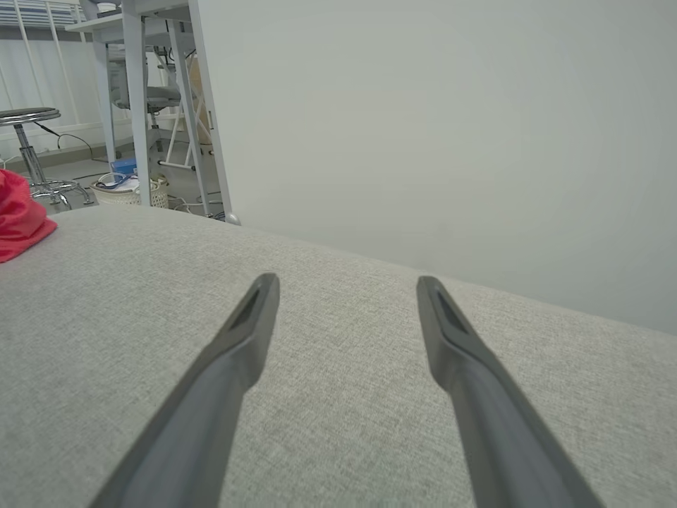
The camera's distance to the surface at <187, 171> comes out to 220.7 centimetres.
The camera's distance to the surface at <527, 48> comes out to 36.8 centimetres.
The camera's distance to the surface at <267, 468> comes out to 13.2 centimetres.
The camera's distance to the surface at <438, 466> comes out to 13.3 centimetres.
